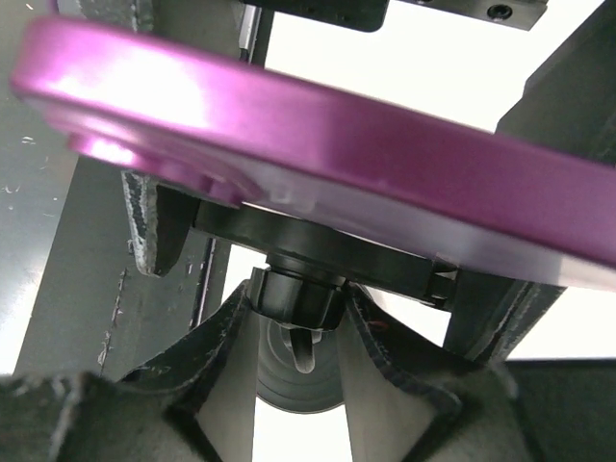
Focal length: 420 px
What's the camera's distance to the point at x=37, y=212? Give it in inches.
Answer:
about 13.4 in
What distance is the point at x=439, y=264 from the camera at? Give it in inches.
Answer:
about 4.8 in
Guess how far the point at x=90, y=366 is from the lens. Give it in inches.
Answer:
about 12.1 in
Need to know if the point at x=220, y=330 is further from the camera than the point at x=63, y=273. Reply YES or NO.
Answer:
NO
